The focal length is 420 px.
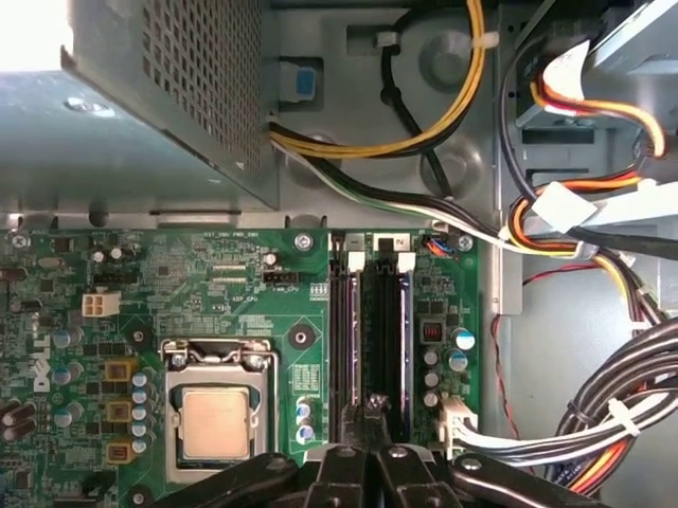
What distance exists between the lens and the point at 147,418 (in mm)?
189

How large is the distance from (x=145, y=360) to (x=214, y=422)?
4.3 cm

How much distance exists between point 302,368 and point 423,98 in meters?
0.14

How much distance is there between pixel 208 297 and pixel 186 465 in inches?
2.97

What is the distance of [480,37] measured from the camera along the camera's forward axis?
5.48 inches

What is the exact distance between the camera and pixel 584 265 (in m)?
0.20

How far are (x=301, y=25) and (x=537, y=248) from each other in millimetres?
151

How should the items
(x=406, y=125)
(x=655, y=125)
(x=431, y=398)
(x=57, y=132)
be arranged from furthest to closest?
1. (x=406, y=125)
2. (x=431, y=398)
3. (x=655, y=125)
4. (x=57, y=132)

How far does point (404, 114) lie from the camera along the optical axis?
7.77 inches

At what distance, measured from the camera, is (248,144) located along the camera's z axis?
5.60 inches

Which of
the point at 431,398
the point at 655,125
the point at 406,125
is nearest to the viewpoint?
the point at 655,125

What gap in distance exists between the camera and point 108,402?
185mm

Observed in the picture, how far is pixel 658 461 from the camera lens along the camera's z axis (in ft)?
0.68

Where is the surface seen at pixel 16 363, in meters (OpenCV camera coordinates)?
(-0.150, 0.049, 0.194)

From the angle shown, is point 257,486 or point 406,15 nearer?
point 257,486

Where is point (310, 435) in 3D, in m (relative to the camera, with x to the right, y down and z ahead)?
(-0.012, 0.079, 0.188)

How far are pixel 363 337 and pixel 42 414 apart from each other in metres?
0.15

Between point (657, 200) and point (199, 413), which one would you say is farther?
point (199, 413)

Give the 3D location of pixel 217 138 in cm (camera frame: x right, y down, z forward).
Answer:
(-3.1, -3.2, 11.0)

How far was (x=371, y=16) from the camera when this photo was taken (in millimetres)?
201

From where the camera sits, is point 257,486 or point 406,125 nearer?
point 257,486

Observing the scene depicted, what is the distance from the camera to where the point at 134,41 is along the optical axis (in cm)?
6.6

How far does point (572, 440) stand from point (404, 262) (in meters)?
0.08
